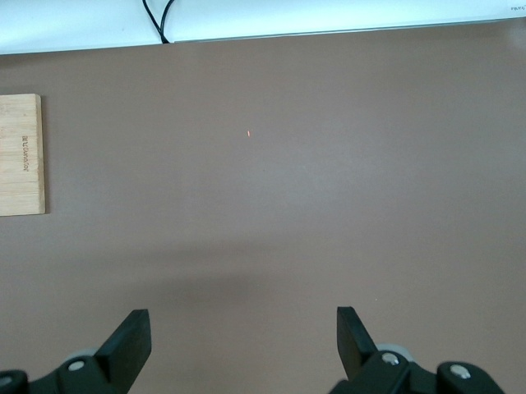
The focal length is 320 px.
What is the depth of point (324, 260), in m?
0.63
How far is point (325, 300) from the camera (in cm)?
62.3
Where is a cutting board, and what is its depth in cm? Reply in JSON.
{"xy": [20, 114], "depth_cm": 62.4}
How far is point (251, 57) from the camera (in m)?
0.64
